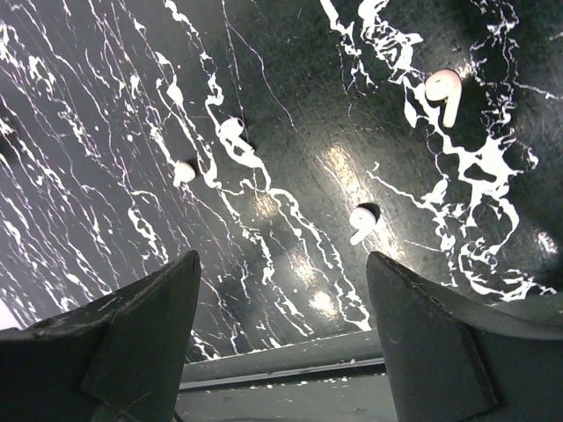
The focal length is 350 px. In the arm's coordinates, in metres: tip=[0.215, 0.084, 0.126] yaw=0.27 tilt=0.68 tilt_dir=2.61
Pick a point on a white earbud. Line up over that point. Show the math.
White earbud: at (442, 85)
Going straight down, the gripper lands at: (363, 185)
Error right in the image ≈ 0.042 m
Error up in the image ≈ 0.067 m
Image right, in the arm's axes = (cos(yaw), sin(yaw)) = (cos(0.27), sin(0.27)) = (0.964, 0.267)
Image up, in the arm's axes = (-sin(yaw), cos(yaw)) = (-0.267, 0.964)
Move = error right · image right + error up · image up = 0.042 · (0.964, 0.267) + 0.067 · (-0.267, 0.964) = (0.023, 0.076) m
New position = tip + move = (0.215, 0.084) + (0.023, 0.076) = (0.238, 0.160) m
Length of the move = √(0.023² + 0.076²) = 0.079 m
Lined up before moving (within 0.02 m)? 0.079 ≥ 0.02, so no
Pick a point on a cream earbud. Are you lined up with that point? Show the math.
Cream earbud: at (231, 129)
Going straight down, the gripper lands at: (363, 185)
Error right in the image ≈ -0.103 m
Error up in the image ≈ 0.033 m
Image right, in the arm's axes = (cos(yaw), sin(yaw)) = (cos(0.27), sin(0.27)) = (0.964, 0.267)
Image up, in the arm's axes = (-sin(yaw), cos(yaw)) = (-0.267, 0.964)
Move = error right · image right + error up · image up = -0.103 · (0.964, 0.267) + 0.033 · (-0.267, 0.964) = (-0.108, 0.004) m
New position = tip + move = (0.215, 0.084) + (-0.108, 0.004) = (0.107, 0.088) m
Length of the move = √((-0.108)² + 0.004²) = 0.108 m
Lined up (within 0.02 m)? 0.108 ≥ 0.02, so no
